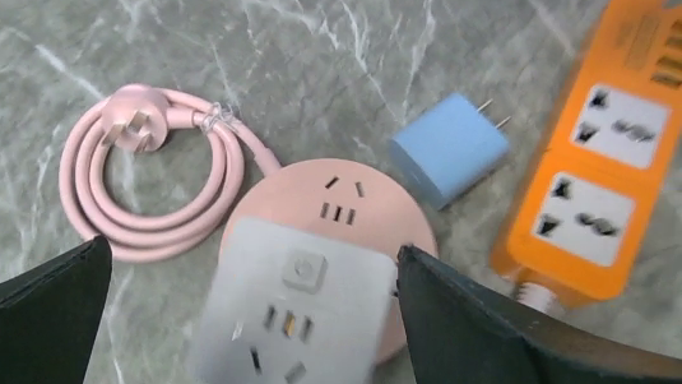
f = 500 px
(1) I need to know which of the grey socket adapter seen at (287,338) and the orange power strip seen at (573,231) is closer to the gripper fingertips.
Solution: The grey socket adapter
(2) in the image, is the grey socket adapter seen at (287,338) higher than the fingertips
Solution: No
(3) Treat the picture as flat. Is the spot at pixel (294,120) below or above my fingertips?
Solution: Above
